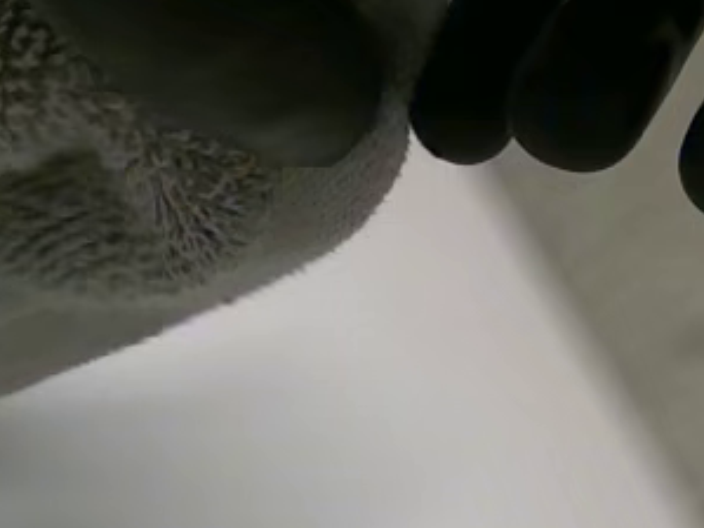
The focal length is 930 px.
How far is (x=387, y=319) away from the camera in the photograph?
18.71 inches

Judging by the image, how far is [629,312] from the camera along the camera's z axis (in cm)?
61.4

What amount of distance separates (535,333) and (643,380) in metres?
0.09

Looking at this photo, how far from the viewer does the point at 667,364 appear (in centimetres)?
60.0

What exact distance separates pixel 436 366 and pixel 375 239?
80 mm

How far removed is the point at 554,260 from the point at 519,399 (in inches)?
5.94

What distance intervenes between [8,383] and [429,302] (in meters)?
0.26

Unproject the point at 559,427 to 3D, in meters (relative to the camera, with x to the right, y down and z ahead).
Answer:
(0.122, 0.096, 0.539)

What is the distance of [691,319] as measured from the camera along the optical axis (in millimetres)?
590

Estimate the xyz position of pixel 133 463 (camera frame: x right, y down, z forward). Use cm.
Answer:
(-7.0, 6.5, 31.4)

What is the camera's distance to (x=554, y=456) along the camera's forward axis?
1.697ft

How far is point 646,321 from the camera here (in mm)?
608

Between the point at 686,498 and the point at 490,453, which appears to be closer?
the point at 490,453

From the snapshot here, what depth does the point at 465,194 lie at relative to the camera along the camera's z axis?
0.64 metres

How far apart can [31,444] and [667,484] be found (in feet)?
1.45

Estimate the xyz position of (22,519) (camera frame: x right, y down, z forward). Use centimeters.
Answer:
(-9.3, 7.2, 27.7)

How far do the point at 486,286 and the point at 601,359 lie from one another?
110mm

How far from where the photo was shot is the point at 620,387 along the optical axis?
620mm

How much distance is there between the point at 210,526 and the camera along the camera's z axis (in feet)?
1.05
